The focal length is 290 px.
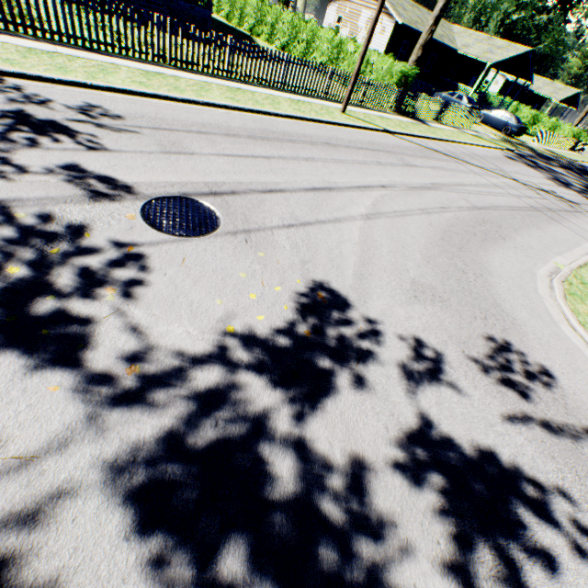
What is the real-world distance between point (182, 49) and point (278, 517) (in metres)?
13.4

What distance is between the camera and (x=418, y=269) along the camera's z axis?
537 centimetres

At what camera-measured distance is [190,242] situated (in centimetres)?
410

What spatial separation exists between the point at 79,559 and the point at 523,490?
148 inches

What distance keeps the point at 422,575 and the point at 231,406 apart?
6.31 ft

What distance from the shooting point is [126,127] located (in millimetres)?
6062

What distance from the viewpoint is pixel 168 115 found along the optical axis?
721cm

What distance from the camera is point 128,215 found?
4105 millimetres

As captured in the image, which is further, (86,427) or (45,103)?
(45,103)

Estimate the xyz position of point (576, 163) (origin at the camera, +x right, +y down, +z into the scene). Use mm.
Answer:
(27867, -12914, 29000)

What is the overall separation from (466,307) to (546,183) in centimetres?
1652

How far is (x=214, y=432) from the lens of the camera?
2471mm

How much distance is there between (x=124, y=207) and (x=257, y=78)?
1100 centimetres

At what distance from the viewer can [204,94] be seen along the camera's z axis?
892 centimetres

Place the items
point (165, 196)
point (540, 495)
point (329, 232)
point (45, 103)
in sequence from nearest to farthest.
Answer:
point (540, 495) → point (165, 196) → point (329, 232) → point (45, 103)

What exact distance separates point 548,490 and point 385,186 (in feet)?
23.2

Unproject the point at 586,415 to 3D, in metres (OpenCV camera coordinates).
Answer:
(3.91, 1.63, 3.93)

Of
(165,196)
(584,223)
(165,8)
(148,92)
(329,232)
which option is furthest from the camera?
(165,8)

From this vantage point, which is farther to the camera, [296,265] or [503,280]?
[503,280]

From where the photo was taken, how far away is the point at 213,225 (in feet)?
14.9

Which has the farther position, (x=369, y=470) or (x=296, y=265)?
(x=296, y=265)

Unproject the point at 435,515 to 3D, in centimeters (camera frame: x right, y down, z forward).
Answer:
(121, 190, 251)

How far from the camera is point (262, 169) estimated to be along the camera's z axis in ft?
21.4
